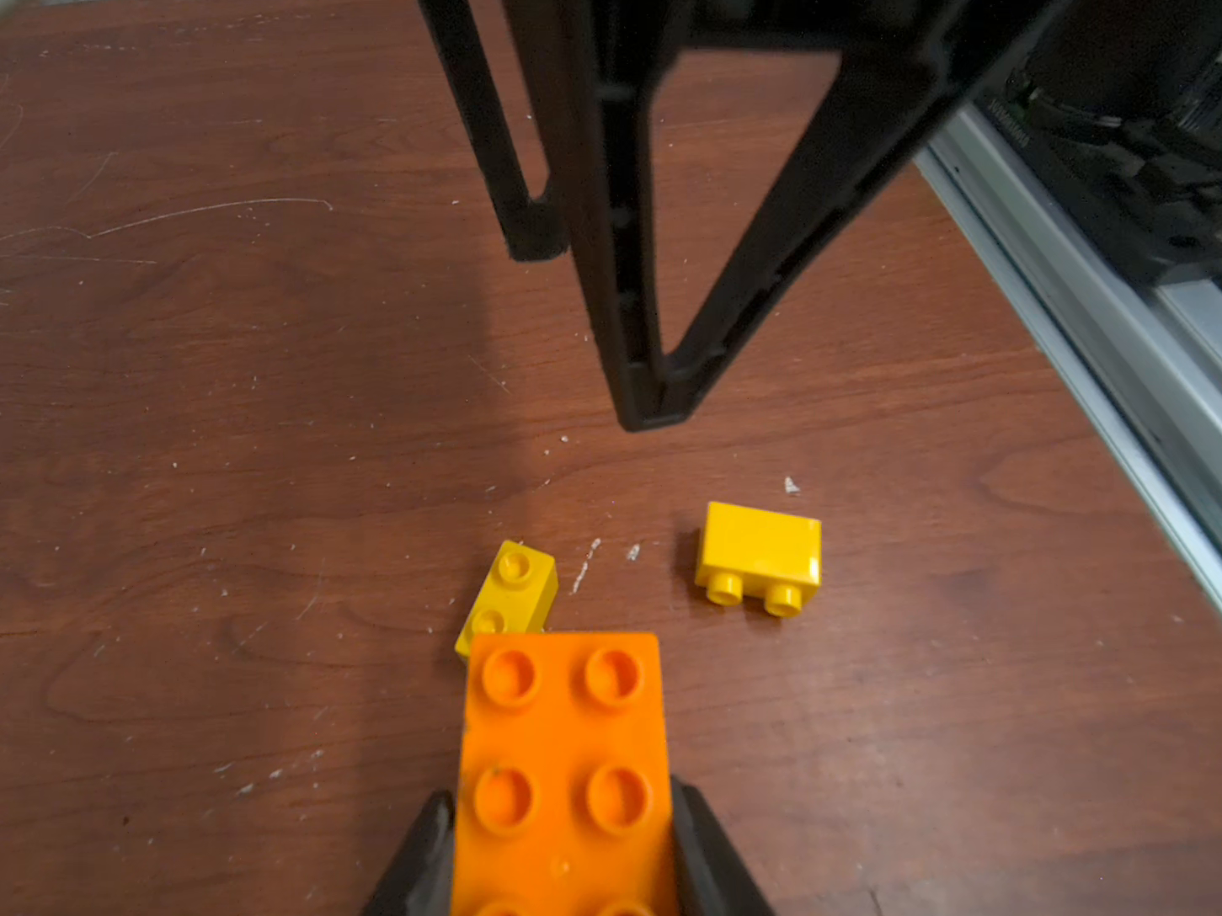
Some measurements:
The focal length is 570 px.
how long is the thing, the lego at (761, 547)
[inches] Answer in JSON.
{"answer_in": 1.2}
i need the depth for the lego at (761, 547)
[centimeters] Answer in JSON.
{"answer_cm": 15.5}
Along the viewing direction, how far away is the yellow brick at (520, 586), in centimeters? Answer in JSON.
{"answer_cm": 14.6}
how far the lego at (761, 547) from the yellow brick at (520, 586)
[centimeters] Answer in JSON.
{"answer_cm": 6.6}
